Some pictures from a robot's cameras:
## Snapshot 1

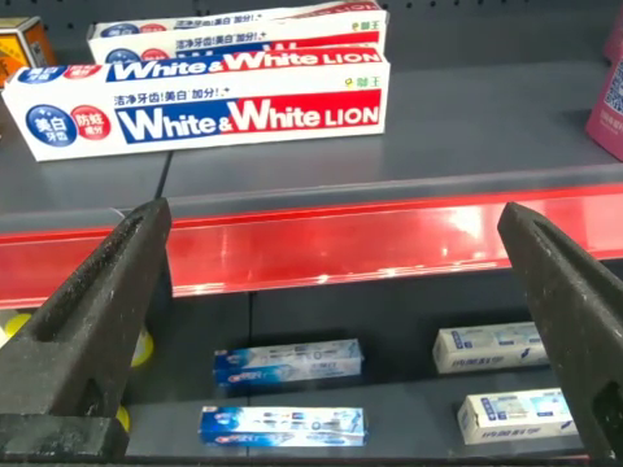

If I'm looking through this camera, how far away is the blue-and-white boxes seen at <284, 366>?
58.3 cm
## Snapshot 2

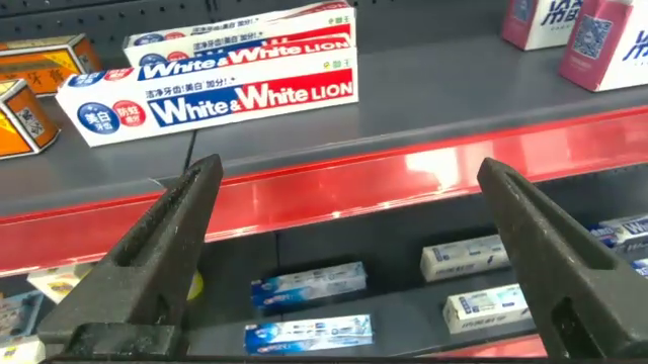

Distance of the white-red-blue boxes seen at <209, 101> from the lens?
24.4 cm
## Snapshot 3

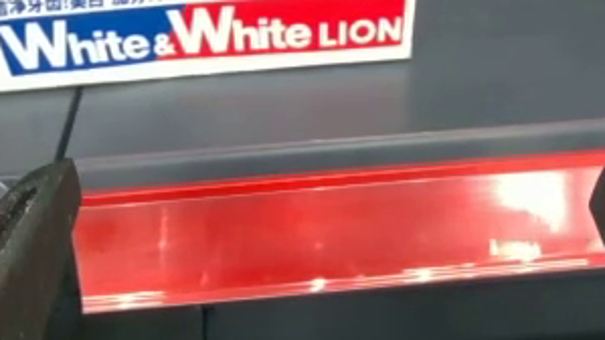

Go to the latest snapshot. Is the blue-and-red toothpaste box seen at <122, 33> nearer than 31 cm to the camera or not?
yes
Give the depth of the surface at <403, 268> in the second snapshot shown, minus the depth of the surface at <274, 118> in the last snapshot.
40.2 cm
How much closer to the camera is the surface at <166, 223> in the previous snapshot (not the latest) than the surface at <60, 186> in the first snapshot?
13.3 cm
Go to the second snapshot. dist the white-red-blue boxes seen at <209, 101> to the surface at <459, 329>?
51.1 cm
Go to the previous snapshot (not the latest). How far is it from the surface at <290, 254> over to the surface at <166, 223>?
59.9 cm
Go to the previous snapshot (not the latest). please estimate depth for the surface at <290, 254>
67.8 cm
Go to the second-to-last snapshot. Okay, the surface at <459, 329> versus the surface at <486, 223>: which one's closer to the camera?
the surface at <459, 329>
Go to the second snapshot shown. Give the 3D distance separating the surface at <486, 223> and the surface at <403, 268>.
21.5 cm
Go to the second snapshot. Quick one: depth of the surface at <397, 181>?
22.6 cm
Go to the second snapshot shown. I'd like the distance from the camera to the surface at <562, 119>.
23.1 cm
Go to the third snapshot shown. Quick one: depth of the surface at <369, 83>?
25.4 cm
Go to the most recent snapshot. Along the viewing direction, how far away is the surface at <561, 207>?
22.6 cm
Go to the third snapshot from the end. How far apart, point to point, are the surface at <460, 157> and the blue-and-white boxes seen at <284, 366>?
42.7 cm
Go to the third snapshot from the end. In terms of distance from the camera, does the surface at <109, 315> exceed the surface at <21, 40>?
no
